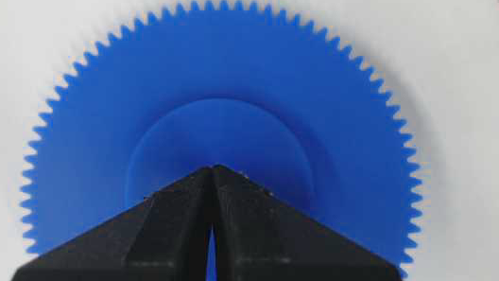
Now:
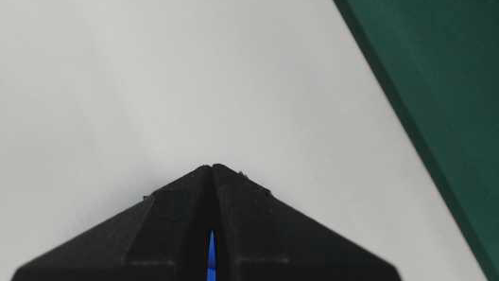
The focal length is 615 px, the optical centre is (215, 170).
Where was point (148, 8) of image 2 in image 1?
out of view
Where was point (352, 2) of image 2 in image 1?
out of view
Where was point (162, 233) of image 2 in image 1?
on the gripper
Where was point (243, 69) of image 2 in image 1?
out of view
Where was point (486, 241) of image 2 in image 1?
out of view
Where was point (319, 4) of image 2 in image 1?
out of view
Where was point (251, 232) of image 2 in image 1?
on the gripper
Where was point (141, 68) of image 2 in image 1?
out of view
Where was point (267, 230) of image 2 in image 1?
on the gripper
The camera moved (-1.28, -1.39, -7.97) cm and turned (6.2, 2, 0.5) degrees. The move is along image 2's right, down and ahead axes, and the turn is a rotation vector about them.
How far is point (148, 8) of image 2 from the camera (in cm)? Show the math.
Match in image 1: out of view, so can't triangulate
Depth by eye ~ 32.1 cm
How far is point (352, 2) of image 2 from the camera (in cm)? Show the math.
Match in image 1: out of view, so can't triangulate
Depth by eye ~ 32.2 cm
